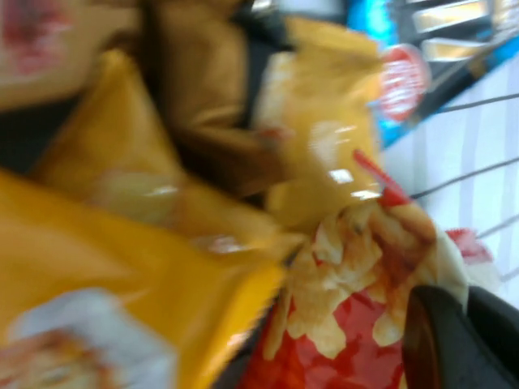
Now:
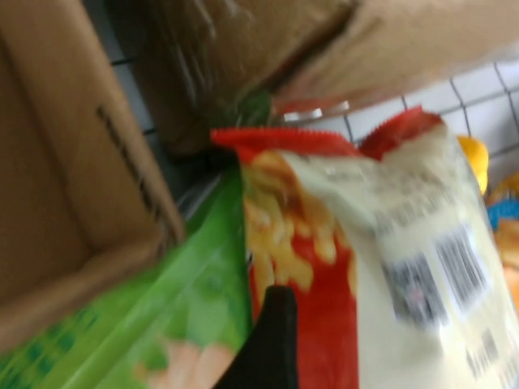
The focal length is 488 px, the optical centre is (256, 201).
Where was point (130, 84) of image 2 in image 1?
out of view
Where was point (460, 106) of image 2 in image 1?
out of view
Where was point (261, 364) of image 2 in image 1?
on the gripper
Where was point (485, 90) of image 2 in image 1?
out of view
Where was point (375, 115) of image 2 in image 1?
out of view
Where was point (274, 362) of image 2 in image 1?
on the gripper
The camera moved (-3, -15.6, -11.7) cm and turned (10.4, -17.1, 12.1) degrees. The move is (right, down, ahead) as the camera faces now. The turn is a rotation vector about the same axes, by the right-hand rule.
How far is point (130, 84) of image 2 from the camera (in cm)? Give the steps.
Same point in image 1: out of view, so can't triangulate
Depth by eye: about 27.8 cm
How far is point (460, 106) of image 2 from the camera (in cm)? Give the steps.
Same point in image 1: out of view, so can't triangulate
Depth by eye: about 38.4 cm
